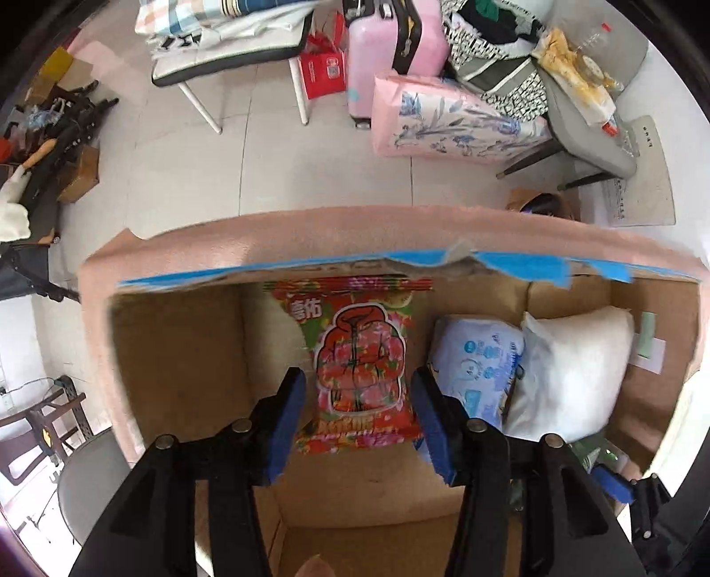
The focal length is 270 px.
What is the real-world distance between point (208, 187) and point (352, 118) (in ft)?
1.829

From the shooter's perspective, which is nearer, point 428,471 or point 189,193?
point 428,471

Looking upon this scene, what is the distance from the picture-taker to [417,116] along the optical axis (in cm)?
54.0

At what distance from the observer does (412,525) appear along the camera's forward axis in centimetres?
19.5

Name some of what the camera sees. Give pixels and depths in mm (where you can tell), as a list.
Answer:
- pink suitcase [394, 48]
- pink floral bedding pack [448, 119]: 540 mm
- plain white pillow pack [577, 368]: 124 mm
- red gift bag [321, 66]
- blue-printed white pack [481, 360]: 139 mm
- open cardboard box [177, 355]: 96 mm

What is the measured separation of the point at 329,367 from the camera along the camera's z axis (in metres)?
0.135

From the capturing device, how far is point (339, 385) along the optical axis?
0.448ft

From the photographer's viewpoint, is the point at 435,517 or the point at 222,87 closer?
the point at 435,517

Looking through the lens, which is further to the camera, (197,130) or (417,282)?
(197,130)

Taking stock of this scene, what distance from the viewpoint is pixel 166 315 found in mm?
89

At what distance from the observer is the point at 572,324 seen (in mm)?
134

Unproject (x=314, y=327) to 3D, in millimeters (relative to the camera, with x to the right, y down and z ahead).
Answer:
(-21, 13, 134)

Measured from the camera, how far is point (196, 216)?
82.9 cm

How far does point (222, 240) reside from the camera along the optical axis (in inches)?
2.50

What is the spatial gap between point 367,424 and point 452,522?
0.579 feet

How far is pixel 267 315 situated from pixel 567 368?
0.192 m

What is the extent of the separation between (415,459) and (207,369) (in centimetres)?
16.7

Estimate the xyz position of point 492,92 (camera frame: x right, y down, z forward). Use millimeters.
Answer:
(326, -501, 448)
